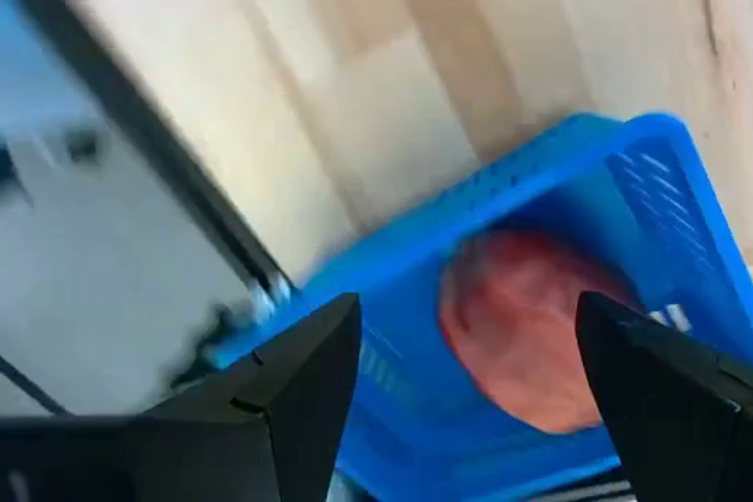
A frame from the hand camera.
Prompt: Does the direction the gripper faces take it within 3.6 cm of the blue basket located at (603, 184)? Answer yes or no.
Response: no

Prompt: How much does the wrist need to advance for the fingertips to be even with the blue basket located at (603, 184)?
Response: Something like 7.6 cm.

